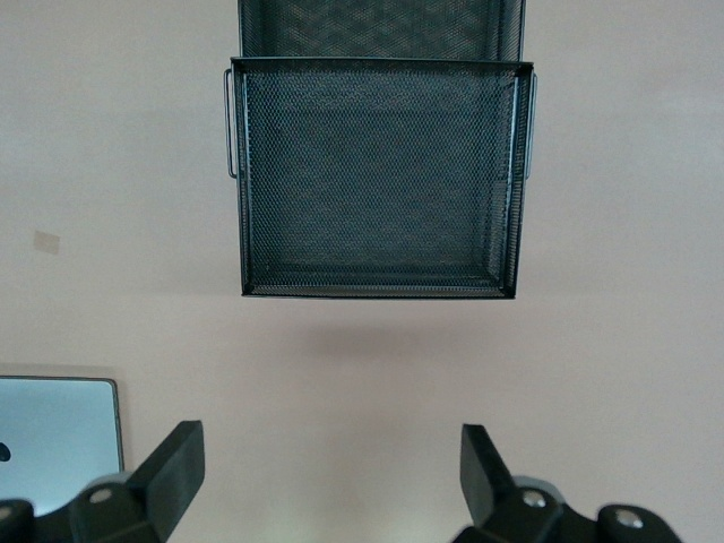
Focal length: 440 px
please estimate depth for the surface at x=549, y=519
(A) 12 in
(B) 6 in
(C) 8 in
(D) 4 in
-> D
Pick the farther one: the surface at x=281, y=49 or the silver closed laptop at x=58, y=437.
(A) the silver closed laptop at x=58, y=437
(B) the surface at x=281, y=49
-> A
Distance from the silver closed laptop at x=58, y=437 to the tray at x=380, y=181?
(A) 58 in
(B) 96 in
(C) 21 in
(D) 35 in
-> C
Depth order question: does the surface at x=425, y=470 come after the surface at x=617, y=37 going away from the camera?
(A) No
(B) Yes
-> B
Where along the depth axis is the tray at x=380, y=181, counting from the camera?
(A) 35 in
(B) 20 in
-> B
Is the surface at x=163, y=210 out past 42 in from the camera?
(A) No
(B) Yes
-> A
